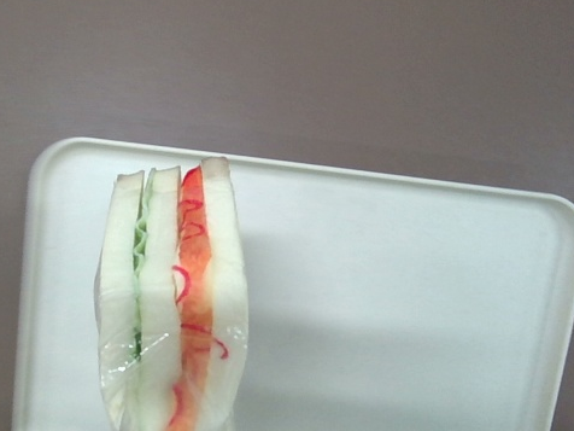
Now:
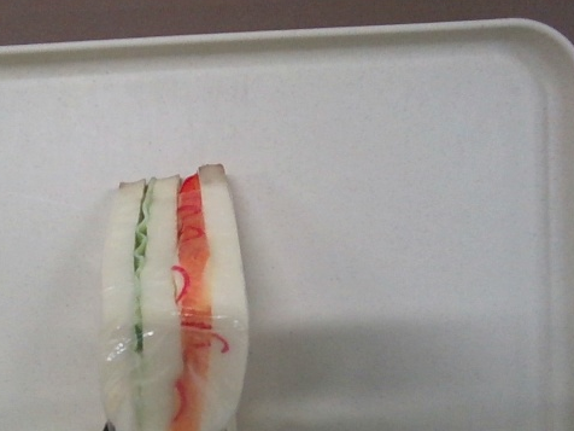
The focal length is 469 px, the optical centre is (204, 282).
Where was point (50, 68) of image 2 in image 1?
[254, 168]
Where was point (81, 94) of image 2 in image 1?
[271, 188]
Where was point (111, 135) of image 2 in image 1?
[284, 217]
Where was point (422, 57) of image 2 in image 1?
[490, 204]
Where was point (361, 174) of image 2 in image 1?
[435, 270]
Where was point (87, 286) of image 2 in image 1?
[250, 308]
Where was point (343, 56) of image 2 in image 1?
[440, 194]
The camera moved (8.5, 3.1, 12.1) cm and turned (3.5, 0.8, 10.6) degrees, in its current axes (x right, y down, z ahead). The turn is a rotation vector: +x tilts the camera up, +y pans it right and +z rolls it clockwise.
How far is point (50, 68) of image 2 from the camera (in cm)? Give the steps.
Same point in image 1: (254, 168)
Lens distortion: small
Without the rotation = (254, 168) rotated by (-3.5, -0.8, -10.6) degrees = (228, 191)
Disparity in x = 228 − 50 = 178 px
Pixels from centre = 228 − 204 = 24 px
Depth = (focal length × move right − pixels from centre × move ahead) ÷ disparity = (469 × 8.5 − 24 × 12.1) ÷ 178 = (3986.5 − 290.4) ÷ 178 = 3696.1 ÷ 178 = 20.8 cm
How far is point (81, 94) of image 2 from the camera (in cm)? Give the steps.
Same point in image 1: (271, 188)
Lens distortion: small
Without the rotation = (271, 188) rotated by (-3.5, -0.8, -10.6) degrees = (248, 208)
Disparity in x = 248 − 81 = 167 px
Pixels from centre = 248 − 204 = 44 px
Depth = (focal length × move right − pixels from centre × move ahead) ÷ disparity = (469 × 8.5 − 44 × 12.1) ÷ 167 = (3986.5 − 532.4) ÷ 167 = 3454.1 ÷ 167 = 20.7 cm
